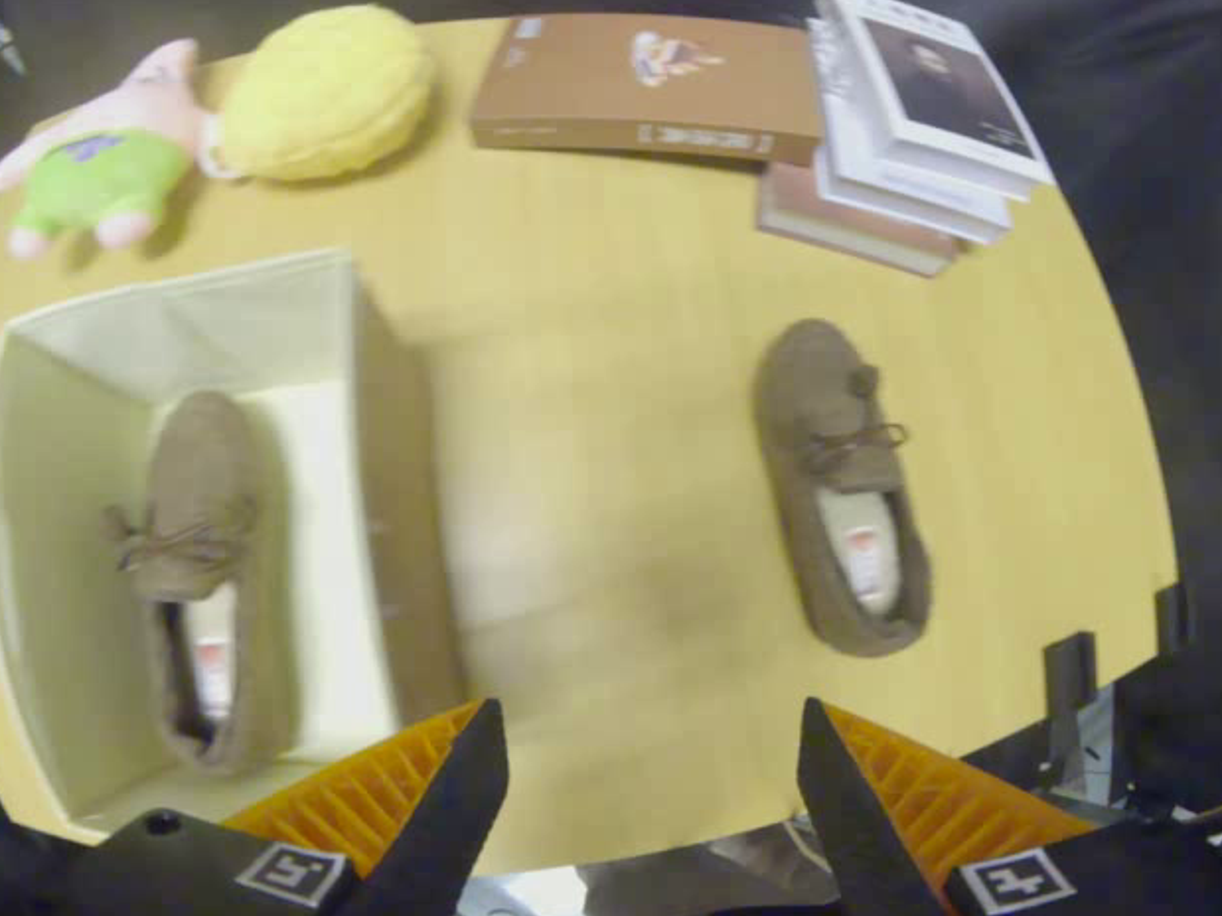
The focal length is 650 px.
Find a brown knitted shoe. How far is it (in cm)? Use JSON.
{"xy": [830, 439], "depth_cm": 35.4}
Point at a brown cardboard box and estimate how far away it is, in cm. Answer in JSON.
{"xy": [601, 77], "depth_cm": 39.5}
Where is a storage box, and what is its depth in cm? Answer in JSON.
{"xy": [267, 330], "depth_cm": 26.6}
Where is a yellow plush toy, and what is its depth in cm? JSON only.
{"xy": [328, 93], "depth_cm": 30.6}
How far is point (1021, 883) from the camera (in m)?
0.060
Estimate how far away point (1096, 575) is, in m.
0.469
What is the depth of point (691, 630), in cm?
38.3
